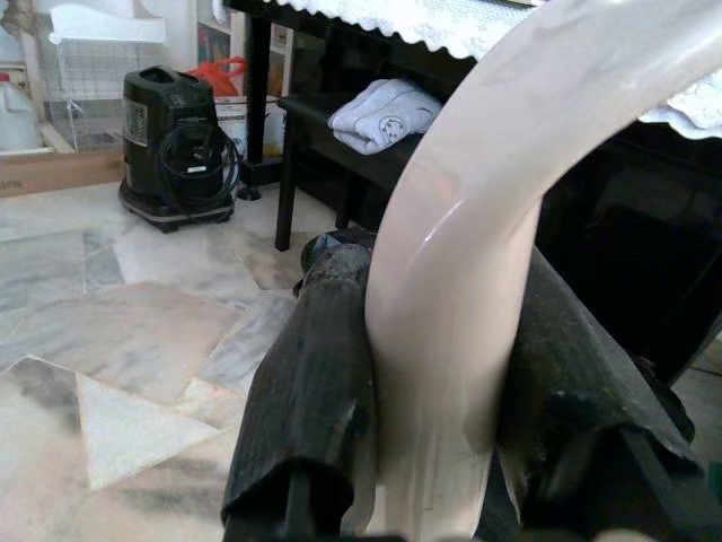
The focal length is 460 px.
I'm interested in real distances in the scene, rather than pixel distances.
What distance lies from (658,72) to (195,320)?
1.09 meters

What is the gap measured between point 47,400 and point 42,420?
42mm

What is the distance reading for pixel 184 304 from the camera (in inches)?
43.14

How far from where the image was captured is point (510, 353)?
64 millimetres

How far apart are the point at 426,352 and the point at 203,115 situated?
132.1cm

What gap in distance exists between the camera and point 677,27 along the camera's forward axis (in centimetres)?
7.1

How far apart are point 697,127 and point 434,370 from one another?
738 millimetres

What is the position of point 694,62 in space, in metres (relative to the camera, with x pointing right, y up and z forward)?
(0.054, 0.032, 0.074)

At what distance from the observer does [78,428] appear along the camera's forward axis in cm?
80.0

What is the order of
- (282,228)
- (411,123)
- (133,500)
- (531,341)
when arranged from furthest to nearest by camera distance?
(282,228)
(411,123)
(133,500)
(531,341)

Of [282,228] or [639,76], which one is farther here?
[282,228]

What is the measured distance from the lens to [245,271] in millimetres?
1252

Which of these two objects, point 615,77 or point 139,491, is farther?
point 139,491

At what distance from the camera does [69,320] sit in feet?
3.23

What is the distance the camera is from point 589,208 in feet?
3.03

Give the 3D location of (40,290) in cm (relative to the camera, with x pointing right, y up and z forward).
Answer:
(-74.0, -7.1, 104.2)

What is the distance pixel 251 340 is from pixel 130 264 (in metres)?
0.41

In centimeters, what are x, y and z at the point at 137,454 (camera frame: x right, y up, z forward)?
(-38.9, -33.6, 78.2)

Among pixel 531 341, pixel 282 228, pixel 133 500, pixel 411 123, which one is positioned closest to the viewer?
pixel 531 341

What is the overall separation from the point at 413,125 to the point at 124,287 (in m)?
0.79

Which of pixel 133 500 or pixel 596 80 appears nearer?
pixel 596 80

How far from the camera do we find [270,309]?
114.0 cm

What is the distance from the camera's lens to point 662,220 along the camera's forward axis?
0.85 meters
